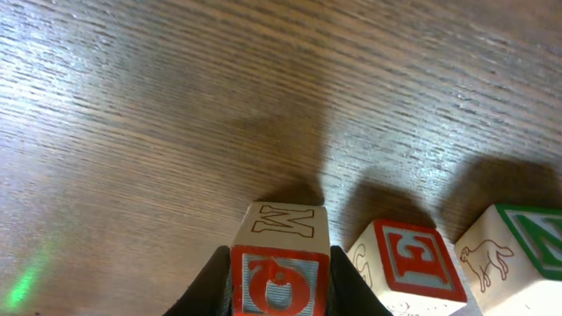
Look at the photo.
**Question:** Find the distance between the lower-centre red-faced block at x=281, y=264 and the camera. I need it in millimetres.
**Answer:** Around 80 mm

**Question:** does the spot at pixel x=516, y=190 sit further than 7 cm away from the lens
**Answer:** Yes

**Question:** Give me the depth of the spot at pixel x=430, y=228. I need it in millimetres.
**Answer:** Around 115 mm

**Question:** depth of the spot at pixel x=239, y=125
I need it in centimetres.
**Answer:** Around 8.8 cm

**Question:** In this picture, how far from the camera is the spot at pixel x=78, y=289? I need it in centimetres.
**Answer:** Around 17.6 cm

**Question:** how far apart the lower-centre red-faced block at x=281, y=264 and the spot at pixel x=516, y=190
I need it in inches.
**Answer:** Around 3.5 in

